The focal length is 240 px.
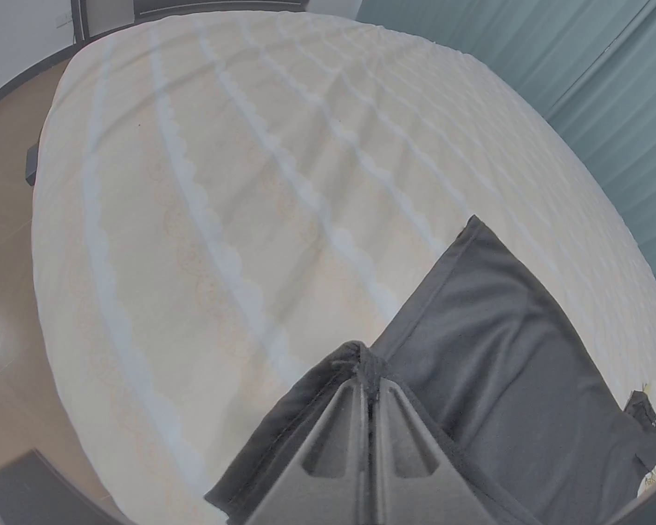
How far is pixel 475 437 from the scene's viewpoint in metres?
0.122

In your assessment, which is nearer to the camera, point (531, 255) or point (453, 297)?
point (453, 297)

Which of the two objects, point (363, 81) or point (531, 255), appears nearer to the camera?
point (531, 255)

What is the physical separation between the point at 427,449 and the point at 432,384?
3.73 inches

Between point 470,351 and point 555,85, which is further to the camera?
point 555,85

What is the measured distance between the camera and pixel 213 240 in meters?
0.154

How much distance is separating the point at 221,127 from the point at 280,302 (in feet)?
0.555

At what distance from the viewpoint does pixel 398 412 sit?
0.069 m

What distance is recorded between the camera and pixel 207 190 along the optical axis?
0.168 m

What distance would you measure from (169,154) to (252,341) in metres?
0.163

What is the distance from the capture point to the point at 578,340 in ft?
0.575

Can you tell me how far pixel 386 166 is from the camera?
0.223 metres

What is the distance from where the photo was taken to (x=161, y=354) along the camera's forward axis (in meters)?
0.119

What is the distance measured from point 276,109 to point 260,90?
0.143 ft

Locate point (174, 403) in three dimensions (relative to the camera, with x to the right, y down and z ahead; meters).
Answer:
(-0.085, 0.074, 0.109)

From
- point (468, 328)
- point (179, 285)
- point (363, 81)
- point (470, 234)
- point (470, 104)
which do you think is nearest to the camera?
point (179, 285)

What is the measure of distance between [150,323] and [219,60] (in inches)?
12.68

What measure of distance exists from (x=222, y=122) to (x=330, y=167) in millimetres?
112

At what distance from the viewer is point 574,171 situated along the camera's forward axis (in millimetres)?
482

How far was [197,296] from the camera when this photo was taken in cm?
13.7

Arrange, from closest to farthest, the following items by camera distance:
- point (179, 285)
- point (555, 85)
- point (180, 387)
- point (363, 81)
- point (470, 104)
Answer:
point (180, 387) → point (179, 285) → point (363, 81) → point (470, 104) → point (555, 85)

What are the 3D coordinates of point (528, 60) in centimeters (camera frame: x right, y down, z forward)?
(101.8, -109.9, 75.6)

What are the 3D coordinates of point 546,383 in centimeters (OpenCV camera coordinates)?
(19.4, 11.4, 15.1)
